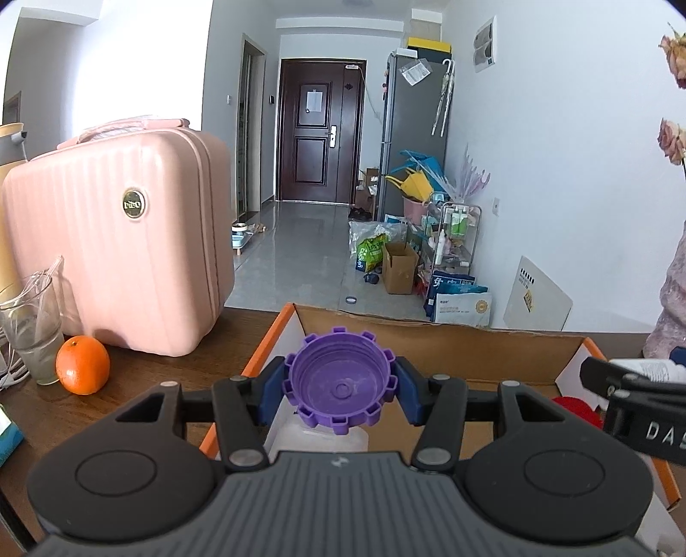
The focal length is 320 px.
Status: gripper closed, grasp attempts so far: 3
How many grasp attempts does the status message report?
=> 3 attempts
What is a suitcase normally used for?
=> It is used to carry clothes and belongings when travelling.
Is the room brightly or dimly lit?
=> Brightly lit
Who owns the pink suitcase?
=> I can't tell from the photo who owns the suitcase.
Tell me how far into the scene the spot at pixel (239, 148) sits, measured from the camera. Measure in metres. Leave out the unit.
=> 3.13
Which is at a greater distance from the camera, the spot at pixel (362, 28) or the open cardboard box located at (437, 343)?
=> spot at pixel (362, 28)
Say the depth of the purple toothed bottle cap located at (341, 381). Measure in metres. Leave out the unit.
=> 0.14
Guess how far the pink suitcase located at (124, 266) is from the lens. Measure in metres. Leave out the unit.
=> 0.25
